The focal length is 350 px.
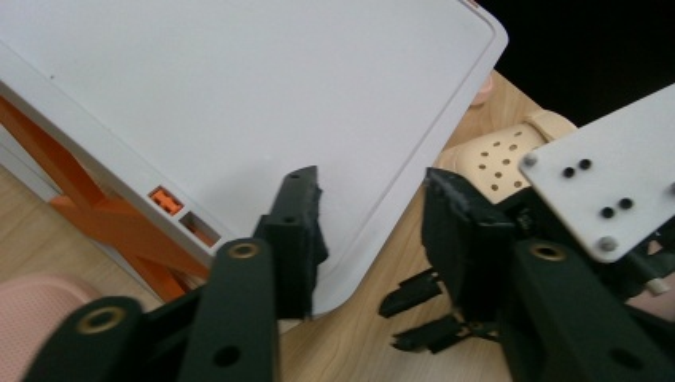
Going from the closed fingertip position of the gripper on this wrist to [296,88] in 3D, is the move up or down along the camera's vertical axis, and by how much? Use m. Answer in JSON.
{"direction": "up", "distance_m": 0.045}

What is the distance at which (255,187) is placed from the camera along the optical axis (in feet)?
0.39

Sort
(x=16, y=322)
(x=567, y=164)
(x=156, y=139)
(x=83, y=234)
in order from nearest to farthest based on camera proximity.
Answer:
(x=156, y=139), (x=567, y=164), (x=16, y=322), (x=83, y=234)

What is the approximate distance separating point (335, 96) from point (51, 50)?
0.10m

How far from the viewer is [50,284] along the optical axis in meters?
0.20

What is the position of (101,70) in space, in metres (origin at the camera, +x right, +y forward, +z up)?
(-0.081, 0.117, 0.041)

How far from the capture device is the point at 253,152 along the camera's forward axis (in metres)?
0.12

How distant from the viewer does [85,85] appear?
11.3cm

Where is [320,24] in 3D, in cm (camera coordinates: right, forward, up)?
(-0.8, 17.1, 8.3)

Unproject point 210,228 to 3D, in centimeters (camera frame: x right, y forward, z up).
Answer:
(-3.8, 10.3, -1.1)

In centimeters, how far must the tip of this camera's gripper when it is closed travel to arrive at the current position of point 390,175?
3.3

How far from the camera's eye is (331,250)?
4.55 inches

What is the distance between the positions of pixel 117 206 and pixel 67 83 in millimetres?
51

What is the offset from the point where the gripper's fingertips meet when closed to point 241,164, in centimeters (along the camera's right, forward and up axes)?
(-4.3, 0.9, 1.1)

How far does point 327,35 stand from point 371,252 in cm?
11.0

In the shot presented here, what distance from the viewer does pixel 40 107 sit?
0.10 m

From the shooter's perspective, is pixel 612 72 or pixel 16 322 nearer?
pixel 16 322

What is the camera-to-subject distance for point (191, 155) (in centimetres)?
11.5

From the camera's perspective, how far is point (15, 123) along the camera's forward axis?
0.417ft

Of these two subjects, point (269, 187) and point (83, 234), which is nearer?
point (269, 187)

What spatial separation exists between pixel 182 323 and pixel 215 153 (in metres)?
0.07

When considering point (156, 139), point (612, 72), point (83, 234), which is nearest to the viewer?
point (156, 139)

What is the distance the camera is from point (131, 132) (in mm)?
111

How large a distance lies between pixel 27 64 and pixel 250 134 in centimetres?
7.0

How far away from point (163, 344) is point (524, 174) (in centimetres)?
14.9

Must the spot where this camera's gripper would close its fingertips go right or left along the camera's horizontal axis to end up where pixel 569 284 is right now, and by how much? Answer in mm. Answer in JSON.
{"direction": "right", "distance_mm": 32}

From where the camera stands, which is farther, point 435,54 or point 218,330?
point 435,54
